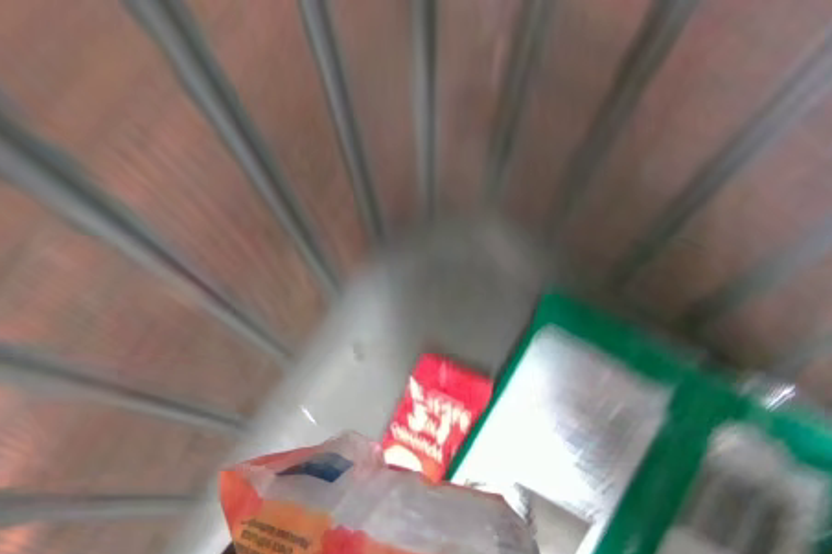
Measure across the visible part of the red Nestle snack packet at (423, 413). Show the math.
True size ≈ 3.1 cm
Edges: (400, 402), (466, 435)
Size in the image = √((466 - 400)² + (435 - 402)²) = 74 px
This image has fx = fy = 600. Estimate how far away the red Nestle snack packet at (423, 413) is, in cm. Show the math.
Depth = focal length × true size / size in the image = 600 × 3.1 / 74 = 25.1 cm
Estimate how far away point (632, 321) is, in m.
0.254
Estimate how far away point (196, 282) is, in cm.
18.1
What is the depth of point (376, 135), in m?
0.216
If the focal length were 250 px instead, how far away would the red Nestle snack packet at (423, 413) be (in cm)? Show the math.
Depth = focal length × true size / size in the image = 250 × 3.1 / 74 = 10.5 cm
